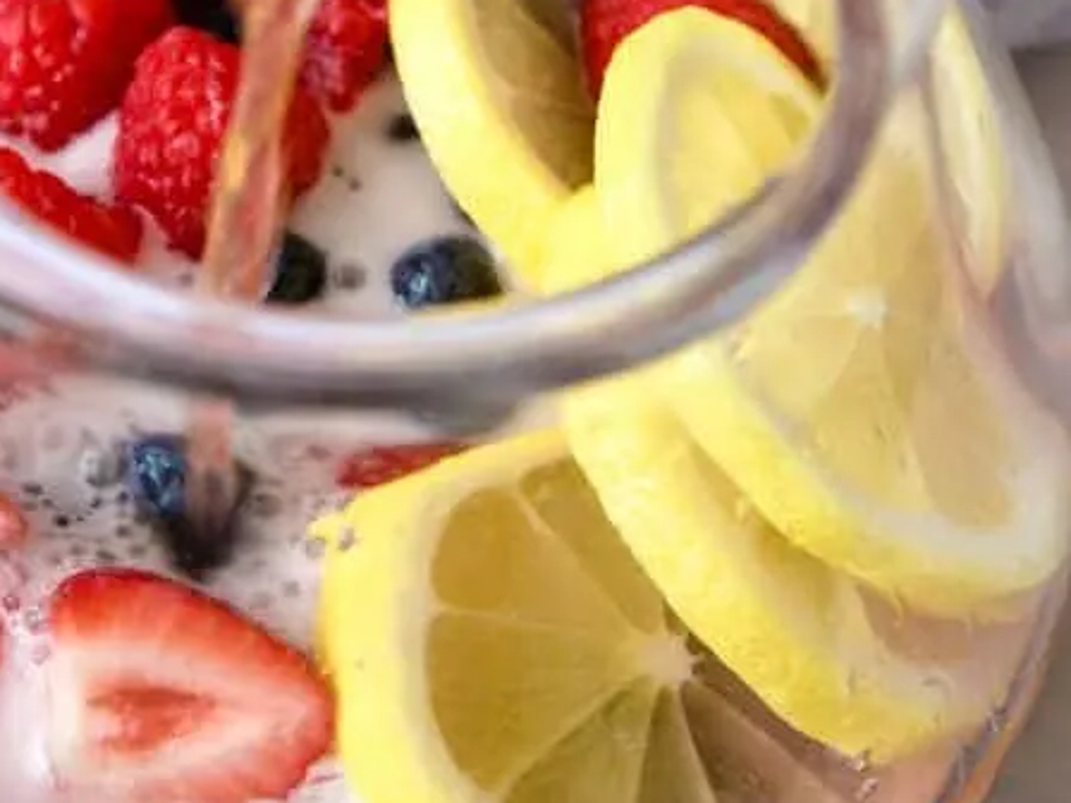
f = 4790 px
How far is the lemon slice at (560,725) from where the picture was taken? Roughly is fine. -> Seen from the camera, the lemon slice at (560,725) lies at a depth of 457 millimetres.
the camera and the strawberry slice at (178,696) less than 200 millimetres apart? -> No.
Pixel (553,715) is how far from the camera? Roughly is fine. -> The camera is separated from pixel (553,715) by 457 millimetres.
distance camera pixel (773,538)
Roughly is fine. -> The camera is separated from pixel (773,538) by 450 millimetres.
